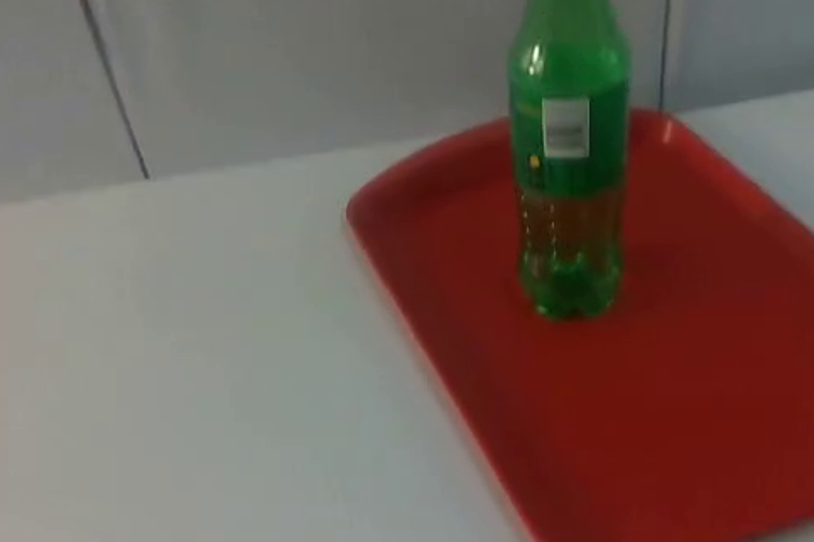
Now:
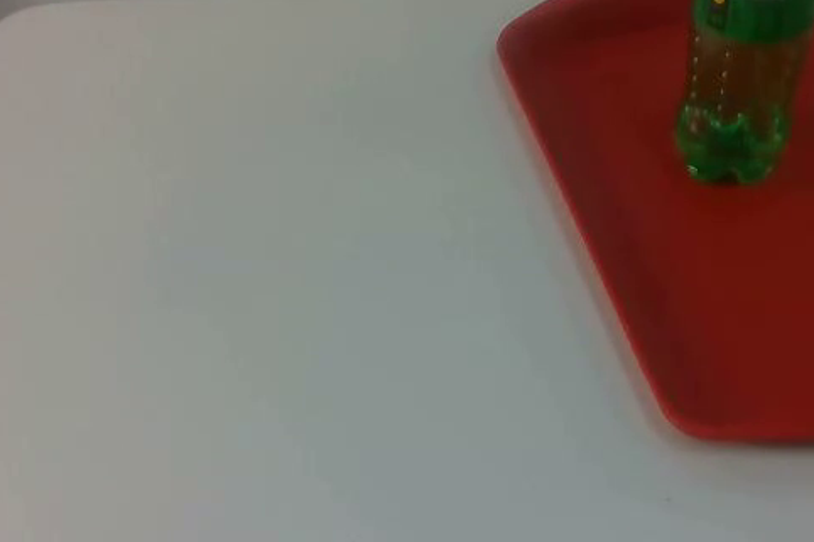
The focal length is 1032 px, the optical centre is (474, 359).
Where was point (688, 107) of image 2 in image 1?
[527, 255]
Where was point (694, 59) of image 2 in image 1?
[524, 215]
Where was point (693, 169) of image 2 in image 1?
[542, 309]
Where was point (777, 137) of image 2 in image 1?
[612, 273]
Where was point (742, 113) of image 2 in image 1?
[580, 253]
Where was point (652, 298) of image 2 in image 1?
[517, 436]
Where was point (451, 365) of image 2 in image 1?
[331, 530]
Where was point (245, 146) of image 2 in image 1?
[110, 339]
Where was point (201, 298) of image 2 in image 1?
[75, 497]
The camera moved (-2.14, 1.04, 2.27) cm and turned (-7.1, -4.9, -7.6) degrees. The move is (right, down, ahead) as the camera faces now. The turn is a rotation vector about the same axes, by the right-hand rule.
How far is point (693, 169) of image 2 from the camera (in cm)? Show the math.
In image 1: (542, 309)
Lens distortion: small
Corrected for the turn = (542, 309) rotated by (7.1, 4.9, 7.6) degrees = (648, 194)
Shift in x = 648 − 693 = -45 px
Pixels from centre = 648 − 474 = 174 px
Depth = (focal length × move right − pixels from centre × move ahead) / shift = (1032 × (-2.14) − 174 × 2.27) / (-45) = (-2208.48 − 394.98) / (-45) = -2603.46 / (-45) = 57.9 cm
